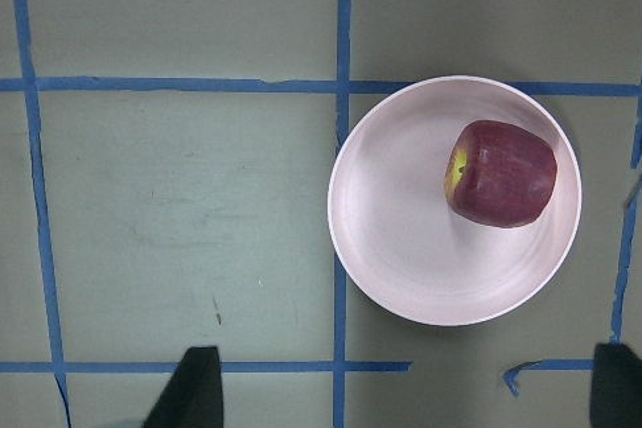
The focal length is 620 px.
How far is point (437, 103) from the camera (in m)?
0.474
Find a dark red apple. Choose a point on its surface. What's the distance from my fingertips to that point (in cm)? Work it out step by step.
Where the fingertips would meet: at (405, 360), depth ≈ 15.9 cm
Dark red apple: at (502, 173), depth ≈ 41.7 cm
Forward = object depth − fingertip depth = 41.7 − 15.9 = 25.8 cm
Right of the fingertips ≈ 8.4 cm
Down from the fingertips ≈ -6.3 cm
Total distance = √(forward² + right² + down²) = √(25.8² + 8.4² + (-6.3)²) = 27.9 cm
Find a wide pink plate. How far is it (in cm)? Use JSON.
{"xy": [390, 227], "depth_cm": 50.1}
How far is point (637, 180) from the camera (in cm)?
50.5
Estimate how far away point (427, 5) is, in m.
0.467
